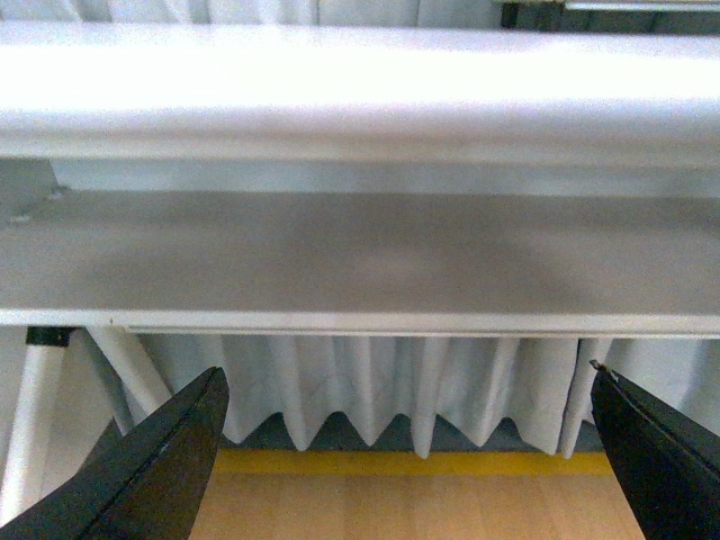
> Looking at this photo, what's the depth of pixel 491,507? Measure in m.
0.782m.
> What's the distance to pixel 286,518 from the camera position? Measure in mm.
767mm.
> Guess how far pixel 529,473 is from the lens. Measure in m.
0.829m.
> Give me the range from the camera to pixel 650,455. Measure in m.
0.079m.
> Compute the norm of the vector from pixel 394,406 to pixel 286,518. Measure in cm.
26.6cm.
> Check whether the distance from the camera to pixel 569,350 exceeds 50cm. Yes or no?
Yes.
